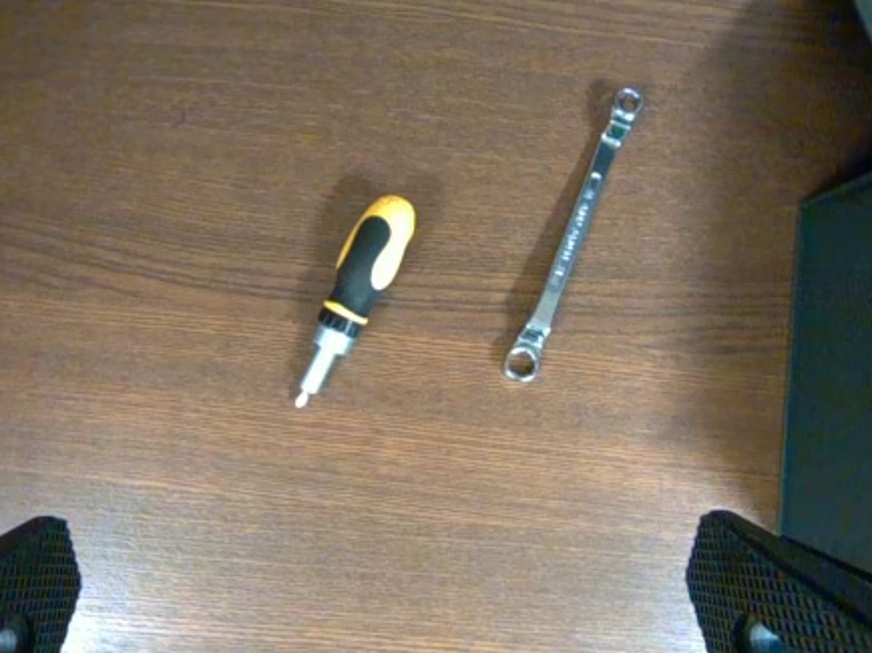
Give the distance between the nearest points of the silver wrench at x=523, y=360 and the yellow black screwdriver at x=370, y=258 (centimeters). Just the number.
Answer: 7.1
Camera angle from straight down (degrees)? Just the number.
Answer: 4
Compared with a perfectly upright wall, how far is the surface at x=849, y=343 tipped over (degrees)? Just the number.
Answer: 3
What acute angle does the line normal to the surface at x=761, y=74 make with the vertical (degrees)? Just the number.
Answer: 0
